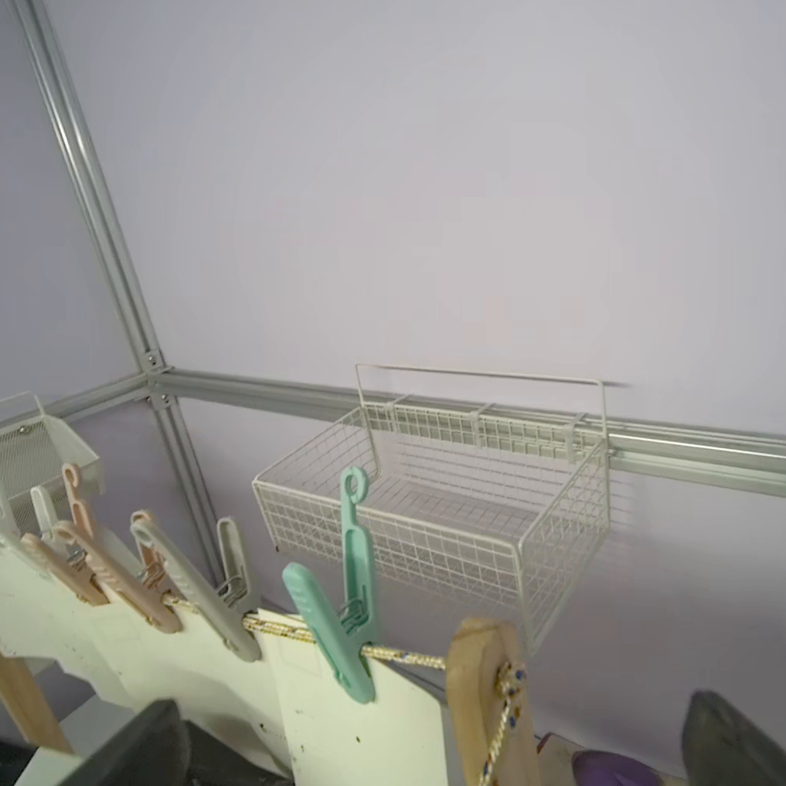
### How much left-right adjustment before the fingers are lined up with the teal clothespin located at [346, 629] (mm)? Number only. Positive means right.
-29

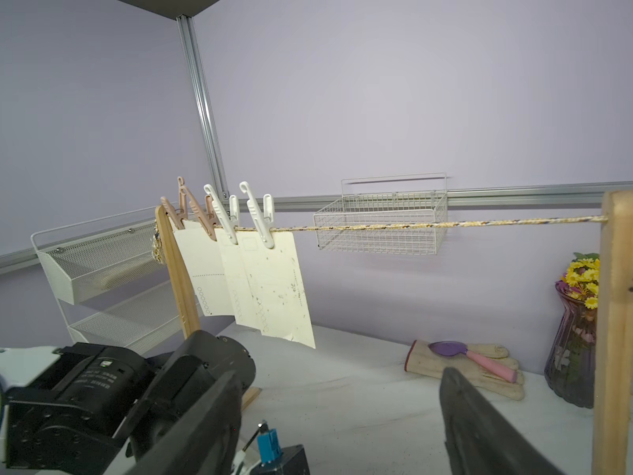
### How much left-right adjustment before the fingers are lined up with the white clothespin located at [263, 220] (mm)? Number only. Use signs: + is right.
-88

